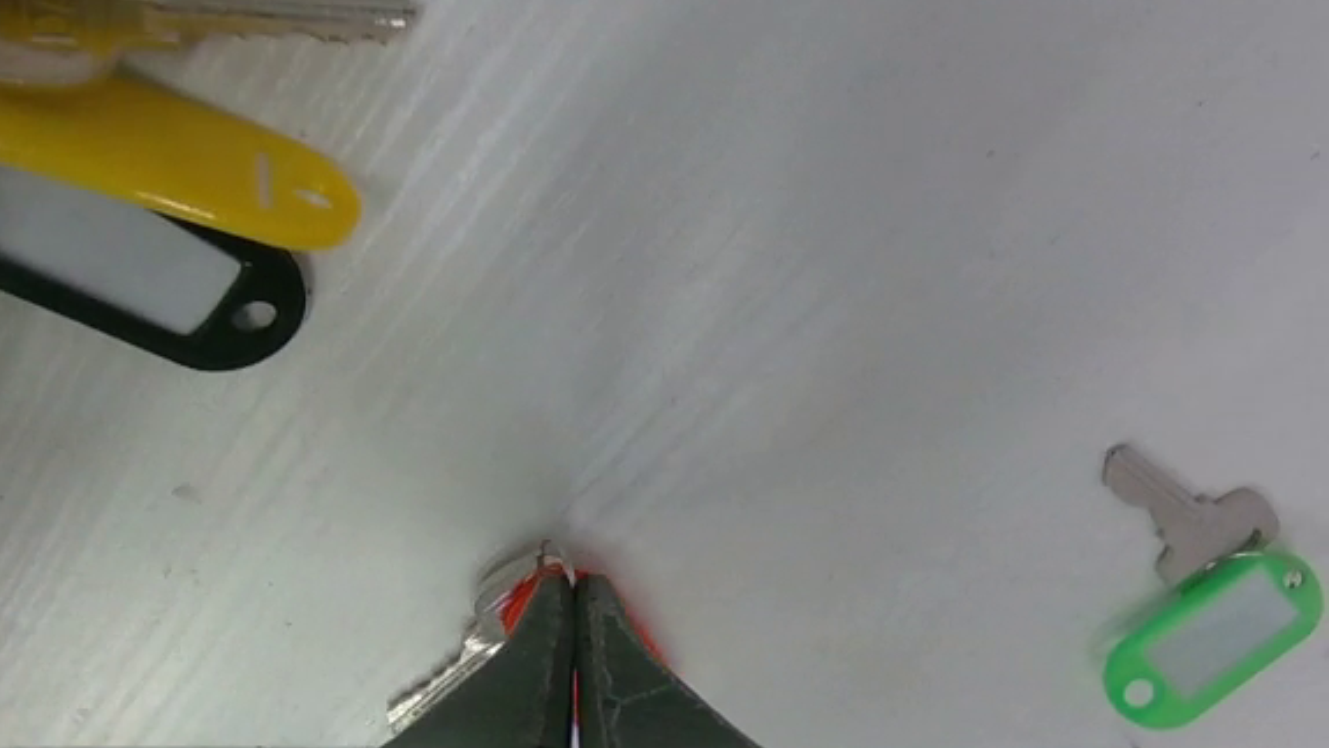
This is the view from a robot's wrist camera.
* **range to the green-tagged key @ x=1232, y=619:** 189mm
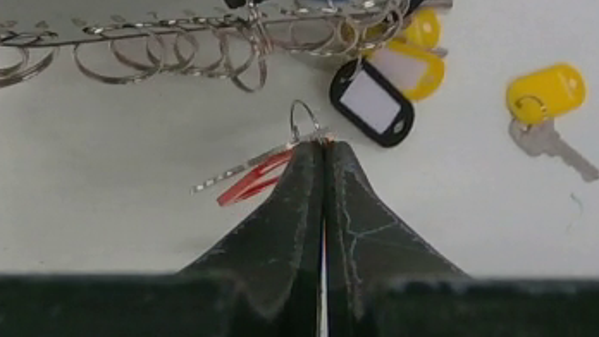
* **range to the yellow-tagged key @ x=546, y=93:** 307mm
